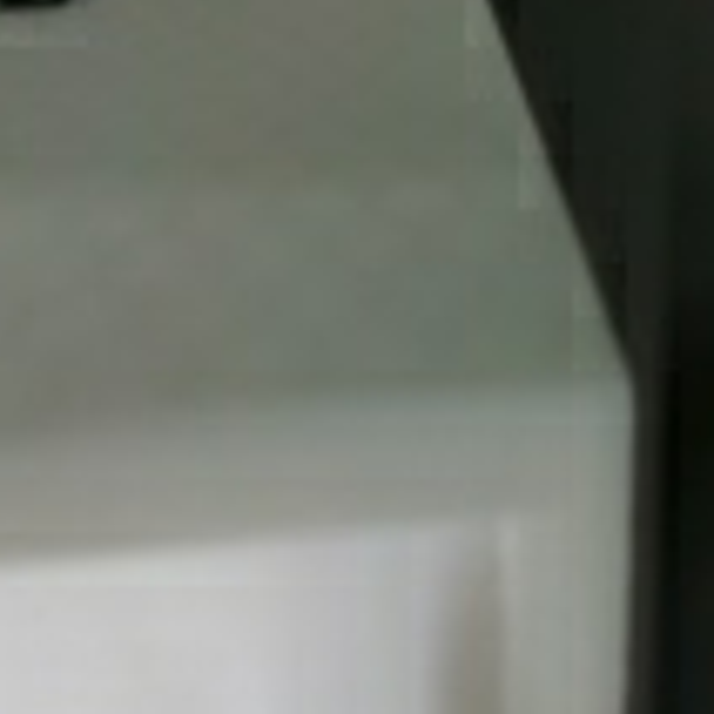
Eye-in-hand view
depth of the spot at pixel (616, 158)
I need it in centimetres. Approximately 17.7cm
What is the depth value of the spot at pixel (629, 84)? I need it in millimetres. Approximately 175mm
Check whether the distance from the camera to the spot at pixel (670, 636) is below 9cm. No
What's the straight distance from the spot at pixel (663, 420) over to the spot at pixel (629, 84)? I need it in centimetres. Approximately 3.5cm
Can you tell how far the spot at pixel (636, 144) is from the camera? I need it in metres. Approximately 0.176m
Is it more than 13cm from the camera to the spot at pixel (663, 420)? Yes
